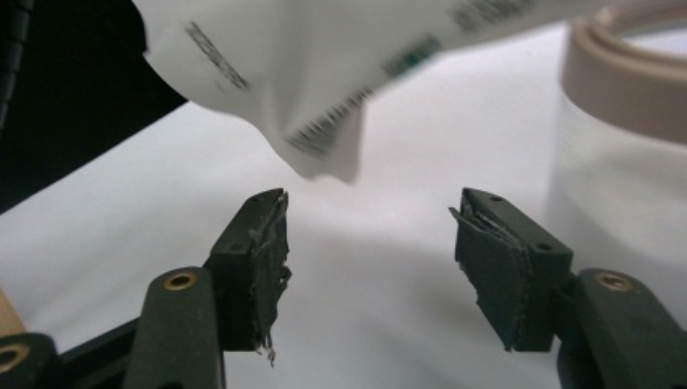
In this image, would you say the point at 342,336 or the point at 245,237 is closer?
the point at 245,237

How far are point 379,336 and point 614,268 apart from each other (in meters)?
0.099

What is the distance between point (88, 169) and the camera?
13.84 inches

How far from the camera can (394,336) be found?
144 mm

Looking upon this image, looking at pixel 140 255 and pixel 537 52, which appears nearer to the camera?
pixel 140 255

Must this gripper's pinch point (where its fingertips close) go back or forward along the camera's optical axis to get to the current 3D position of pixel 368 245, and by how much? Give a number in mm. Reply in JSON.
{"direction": "forward", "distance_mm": 72}

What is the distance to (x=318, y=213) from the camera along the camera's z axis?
21.3cm

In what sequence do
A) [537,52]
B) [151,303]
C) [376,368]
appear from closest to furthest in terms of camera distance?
[151,303]
[376,368]
[537,52]

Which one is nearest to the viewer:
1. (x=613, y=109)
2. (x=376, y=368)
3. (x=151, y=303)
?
(x=151, y=303)

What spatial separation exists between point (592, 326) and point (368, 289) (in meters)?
0.113

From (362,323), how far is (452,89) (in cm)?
21.1

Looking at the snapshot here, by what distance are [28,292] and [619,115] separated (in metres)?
0.312

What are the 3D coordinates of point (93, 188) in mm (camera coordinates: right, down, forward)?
(-225, -5, 315)

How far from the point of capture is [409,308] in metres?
0.152

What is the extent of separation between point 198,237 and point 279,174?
0.070m

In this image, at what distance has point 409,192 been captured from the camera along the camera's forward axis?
207 millimetres

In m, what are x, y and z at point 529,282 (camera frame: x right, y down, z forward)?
(0.037, 0.018, 0.070)

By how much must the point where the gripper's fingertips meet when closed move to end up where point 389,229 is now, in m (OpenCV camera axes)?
(0.016, 0.012, 0.077)

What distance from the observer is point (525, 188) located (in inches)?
7.34

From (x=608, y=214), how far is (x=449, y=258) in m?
0.075

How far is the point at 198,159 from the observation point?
0.304 metres

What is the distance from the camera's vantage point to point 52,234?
27.1 cm

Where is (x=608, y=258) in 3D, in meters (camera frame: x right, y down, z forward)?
(0.111, 0.027, 0.145)

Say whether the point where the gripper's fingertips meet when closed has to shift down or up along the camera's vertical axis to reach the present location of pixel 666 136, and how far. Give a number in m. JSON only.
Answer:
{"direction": "up", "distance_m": 0.020}

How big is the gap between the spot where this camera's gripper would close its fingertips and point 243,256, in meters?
0.051

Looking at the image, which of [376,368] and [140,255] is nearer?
[376,368]

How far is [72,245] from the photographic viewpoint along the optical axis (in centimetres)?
25.1
